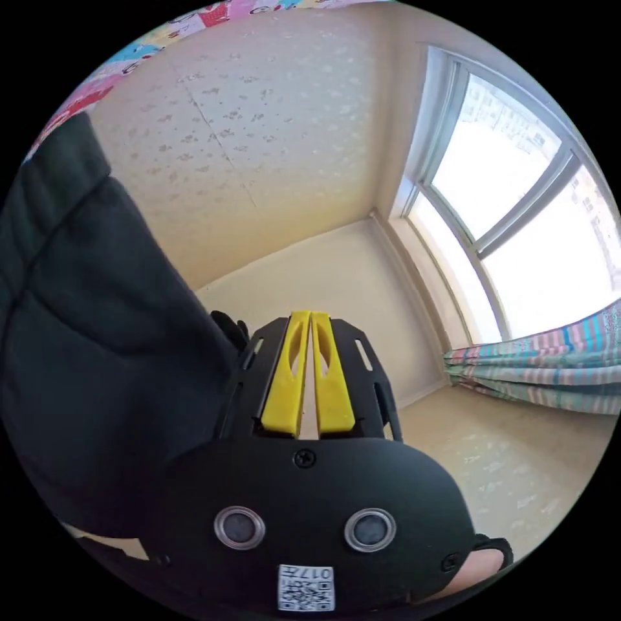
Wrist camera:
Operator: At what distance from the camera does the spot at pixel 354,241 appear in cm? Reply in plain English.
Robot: Relative to the camera, the spot at pixel 354,241 sits at a depth of 228 centimeters.
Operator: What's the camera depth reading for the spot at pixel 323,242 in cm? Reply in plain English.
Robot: The camera is separated from the spot at pixel 323,242 by 231 centimeters.
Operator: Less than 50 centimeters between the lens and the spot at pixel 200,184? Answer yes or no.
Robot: No
